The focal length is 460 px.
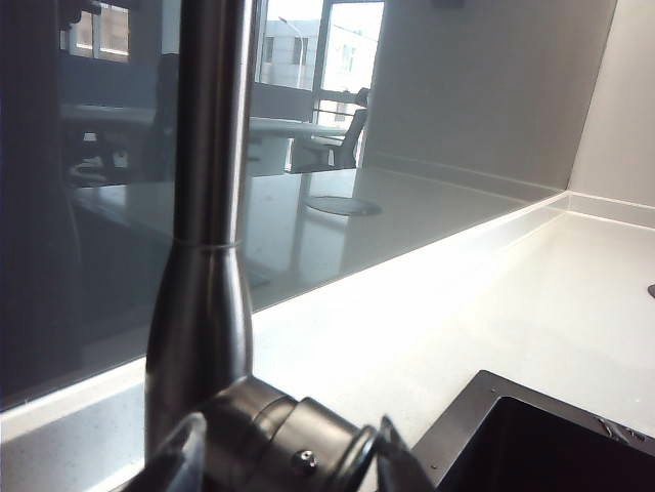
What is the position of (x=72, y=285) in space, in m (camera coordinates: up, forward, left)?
(-0.018, 0.219, 0.124)

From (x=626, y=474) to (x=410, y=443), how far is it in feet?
0.548

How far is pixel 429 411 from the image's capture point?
0.333 meters

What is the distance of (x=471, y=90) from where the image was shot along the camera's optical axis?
56.5 centimetres

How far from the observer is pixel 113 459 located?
226mm

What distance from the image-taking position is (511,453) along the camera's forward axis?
0.363 m

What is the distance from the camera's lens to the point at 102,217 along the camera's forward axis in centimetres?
22.2

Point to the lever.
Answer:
(308, 446)

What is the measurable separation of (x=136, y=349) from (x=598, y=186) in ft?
4.268

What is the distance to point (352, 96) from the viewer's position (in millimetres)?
366

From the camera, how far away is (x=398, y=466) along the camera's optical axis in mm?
81

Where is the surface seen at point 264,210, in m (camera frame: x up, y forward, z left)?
(0.025, 0.317, 0.049)

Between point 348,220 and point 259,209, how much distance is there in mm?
118

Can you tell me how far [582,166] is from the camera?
1.252 meters

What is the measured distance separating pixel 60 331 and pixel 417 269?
36.9 cm

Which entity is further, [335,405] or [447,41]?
[447,41]

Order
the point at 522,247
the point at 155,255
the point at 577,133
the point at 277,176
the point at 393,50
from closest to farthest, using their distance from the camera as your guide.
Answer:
the point at 155,255 < the point at 277,176 < the point at 393,50 < the point at 522,247 < the point at 577,133

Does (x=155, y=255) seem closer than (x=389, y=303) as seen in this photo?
Yes
